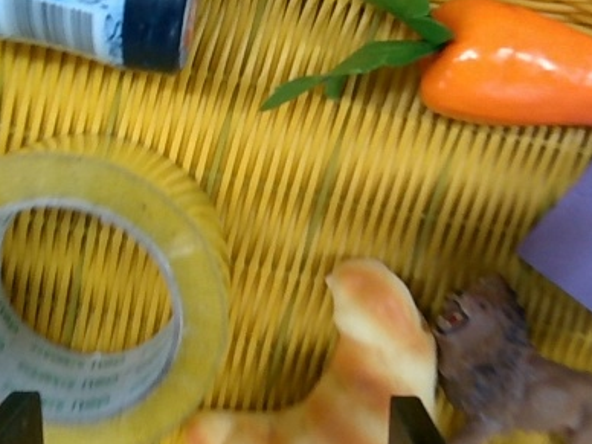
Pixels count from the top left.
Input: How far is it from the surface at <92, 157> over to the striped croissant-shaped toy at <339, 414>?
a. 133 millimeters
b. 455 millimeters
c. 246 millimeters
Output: a.
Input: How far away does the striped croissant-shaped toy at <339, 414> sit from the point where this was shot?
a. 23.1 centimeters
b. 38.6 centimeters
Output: a.
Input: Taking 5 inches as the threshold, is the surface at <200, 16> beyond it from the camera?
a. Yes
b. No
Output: a.
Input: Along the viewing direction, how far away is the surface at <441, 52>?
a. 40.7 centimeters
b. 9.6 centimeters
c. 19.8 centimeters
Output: c.
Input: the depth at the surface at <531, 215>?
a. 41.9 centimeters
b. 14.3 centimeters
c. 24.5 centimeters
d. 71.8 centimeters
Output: c.
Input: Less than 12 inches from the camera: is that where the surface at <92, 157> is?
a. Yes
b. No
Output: a.
